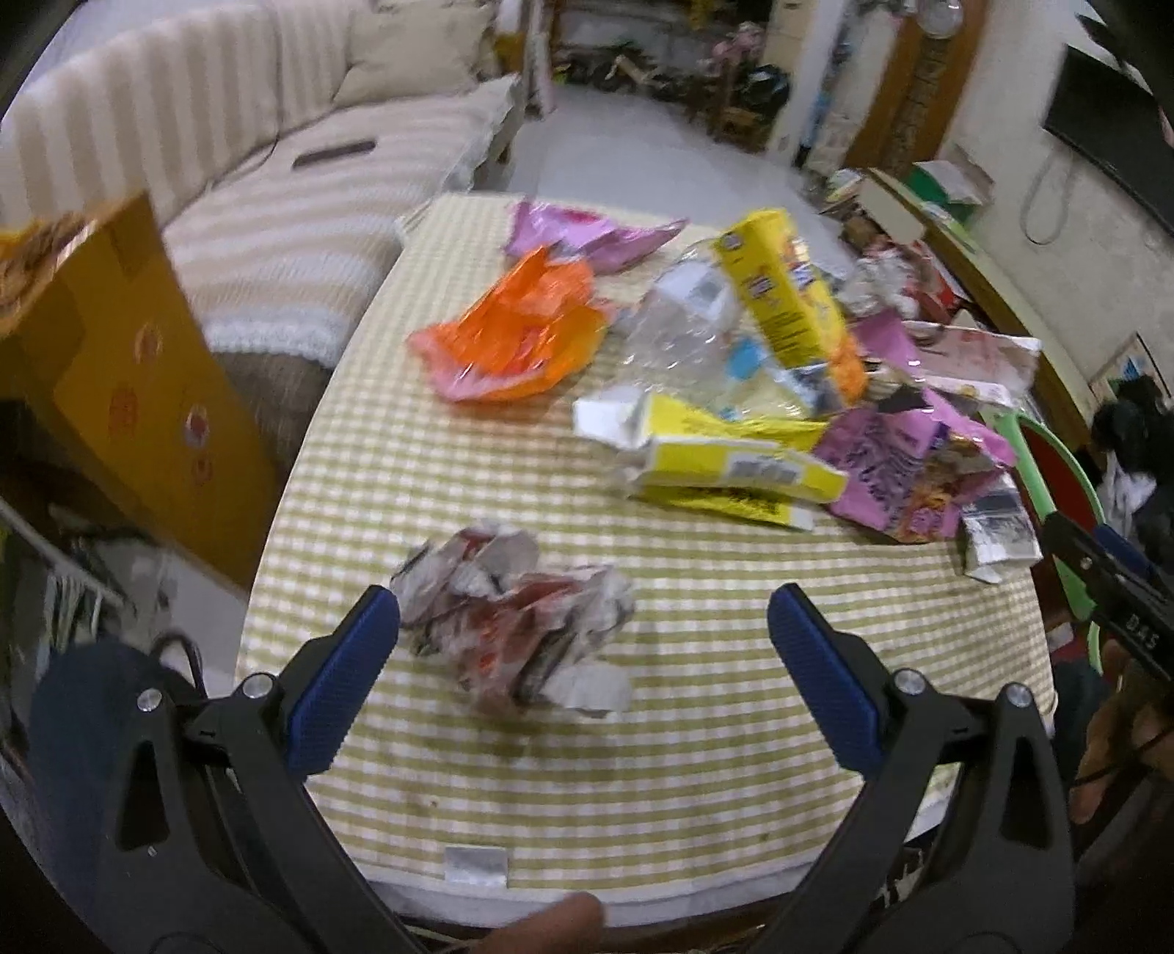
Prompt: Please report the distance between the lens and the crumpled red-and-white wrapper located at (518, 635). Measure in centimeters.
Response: 13.1 centimeters

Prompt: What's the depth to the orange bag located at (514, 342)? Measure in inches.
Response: 9.1 inches

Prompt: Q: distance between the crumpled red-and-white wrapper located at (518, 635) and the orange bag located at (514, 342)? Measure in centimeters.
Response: 15.4 centimeters

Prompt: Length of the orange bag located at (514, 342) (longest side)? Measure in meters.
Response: 0.105 meters

